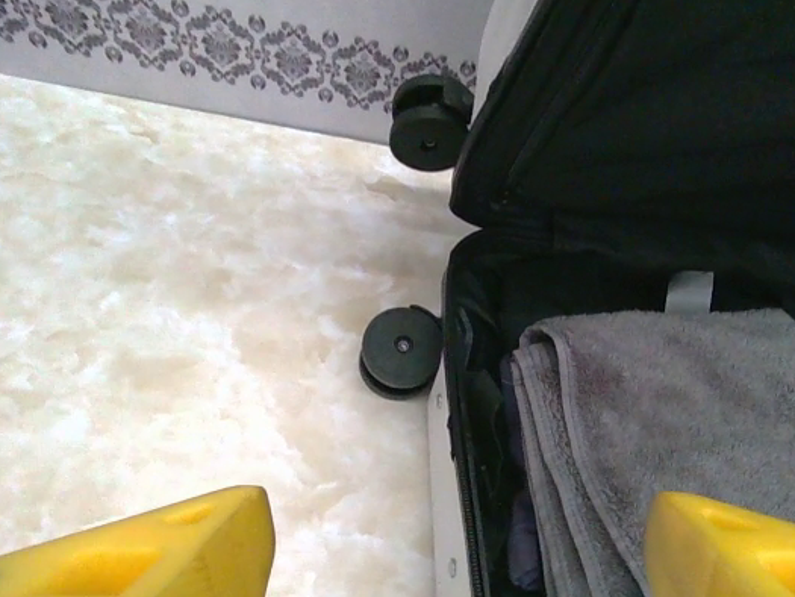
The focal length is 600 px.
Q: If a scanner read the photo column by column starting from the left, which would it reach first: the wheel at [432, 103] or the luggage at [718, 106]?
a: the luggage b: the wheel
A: b
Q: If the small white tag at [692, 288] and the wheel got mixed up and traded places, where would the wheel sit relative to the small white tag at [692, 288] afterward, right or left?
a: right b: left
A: a
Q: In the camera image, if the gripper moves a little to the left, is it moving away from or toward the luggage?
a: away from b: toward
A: a
